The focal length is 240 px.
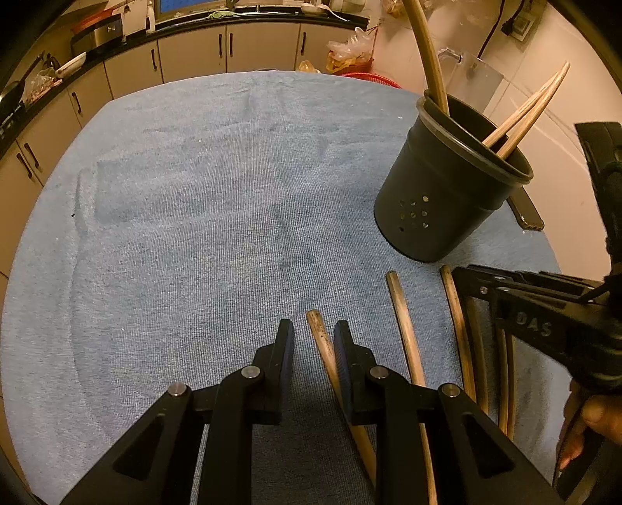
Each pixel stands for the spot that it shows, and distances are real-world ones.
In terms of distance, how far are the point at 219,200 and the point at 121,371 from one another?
0.134m

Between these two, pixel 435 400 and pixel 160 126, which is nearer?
pixel 435 400

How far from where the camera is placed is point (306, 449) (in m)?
0.099

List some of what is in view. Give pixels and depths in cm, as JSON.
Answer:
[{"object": "black perforated holder", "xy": [447, 194], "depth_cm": 10.8}]

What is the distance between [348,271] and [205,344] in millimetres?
96

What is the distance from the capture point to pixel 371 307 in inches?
5.54

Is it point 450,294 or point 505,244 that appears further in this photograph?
point 505,244

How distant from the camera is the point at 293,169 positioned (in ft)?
0.606

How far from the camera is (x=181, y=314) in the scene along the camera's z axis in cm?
12.0

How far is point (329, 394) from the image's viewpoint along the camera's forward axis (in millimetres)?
115

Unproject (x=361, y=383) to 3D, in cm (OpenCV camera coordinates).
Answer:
(1.7, 4.0, 7.4)

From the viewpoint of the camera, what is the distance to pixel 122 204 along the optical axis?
145 millimetres

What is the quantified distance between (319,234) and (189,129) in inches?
7.24

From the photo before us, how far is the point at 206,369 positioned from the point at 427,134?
16.6cm

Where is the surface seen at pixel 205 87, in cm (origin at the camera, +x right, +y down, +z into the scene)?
(-15.3, -26.2, 24.9)

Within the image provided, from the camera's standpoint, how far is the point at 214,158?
0.179 m

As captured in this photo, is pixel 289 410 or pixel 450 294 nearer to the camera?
pixel 289 410

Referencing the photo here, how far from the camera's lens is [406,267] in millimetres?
159
